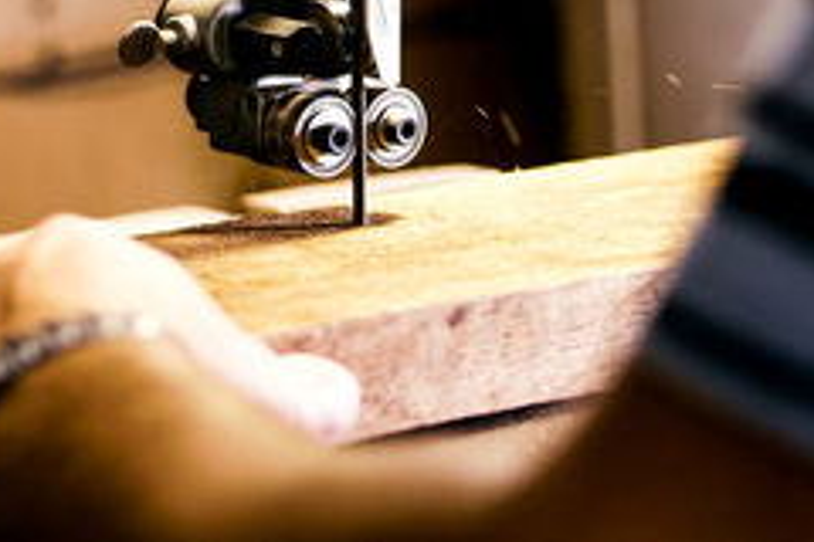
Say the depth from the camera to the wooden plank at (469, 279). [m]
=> 0.864
